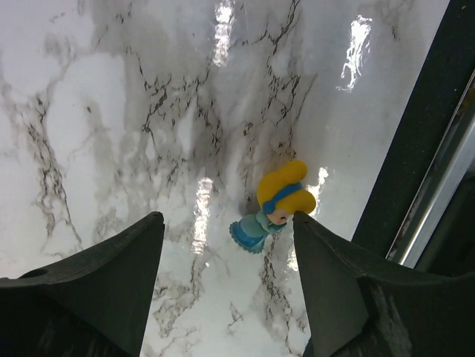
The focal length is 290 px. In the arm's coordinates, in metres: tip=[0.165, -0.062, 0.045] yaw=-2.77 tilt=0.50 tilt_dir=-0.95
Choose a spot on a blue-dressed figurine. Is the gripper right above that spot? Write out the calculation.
Blue-dressed figurine: pixel (271, 208)
Spot straight below the gripper: (237, 190)
Offset right in the image ≈ 0.022 m
Offset up in the image ≈ 0.001 m
Image right, in the arm's axes = (cos(yaw), sin(yaw)) = (cos(-2.77), sin(-2.77)) = (-0.932, -0.363)
Image up, in the arm's axes = (-sin(yaw), cos(yaw)) = (0.363, -0.932)
Move = offset right × image right + offset up × image up = 0.022 × (-0.932, -0.363) + 0.001 × (0.363, -0.932) = (-0.020, -0.009) m
New position = tip + move = (0.165, -0.062) + (-0.020, -0.009) = (0.145, -0.071) m
Length of the move = √((-0.020)² + (-0.009)²) = 0.022 m
Lined up (within 0.02 m)? 0.022 ≥ 0.02, so no
